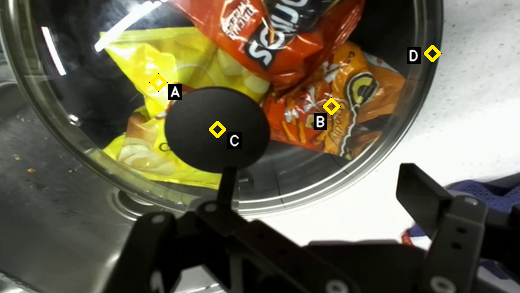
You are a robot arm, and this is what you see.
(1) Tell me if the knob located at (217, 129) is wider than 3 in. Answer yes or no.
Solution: No.
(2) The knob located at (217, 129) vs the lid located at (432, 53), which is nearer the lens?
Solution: The knob is closer to the camera.
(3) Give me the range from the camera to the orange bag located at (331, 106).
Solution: Approximately 8.5 in.
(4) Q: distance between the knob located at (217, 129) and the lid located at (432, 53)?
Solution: roughly 5.9 in
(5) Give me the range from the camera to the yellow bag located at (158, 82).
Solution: That's 8.3 in.
